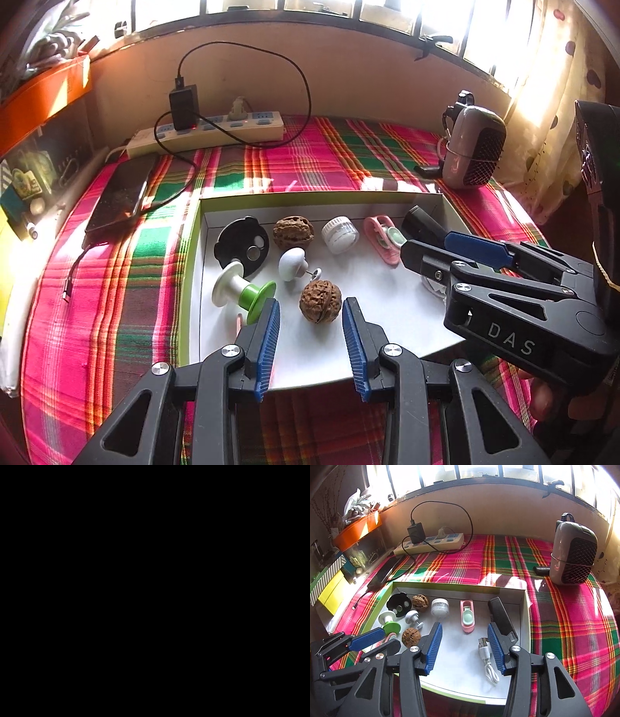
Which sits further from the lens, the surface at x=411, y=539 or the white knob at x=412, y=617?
surface at x=411, y=539
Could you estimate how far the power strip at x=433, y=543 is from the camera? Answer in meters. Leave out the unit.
0.347
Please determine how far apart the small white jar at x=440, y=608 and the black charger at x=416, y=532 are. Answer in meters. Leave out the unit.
0.303
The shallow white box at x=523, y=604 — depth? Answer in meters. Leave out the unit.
0.156
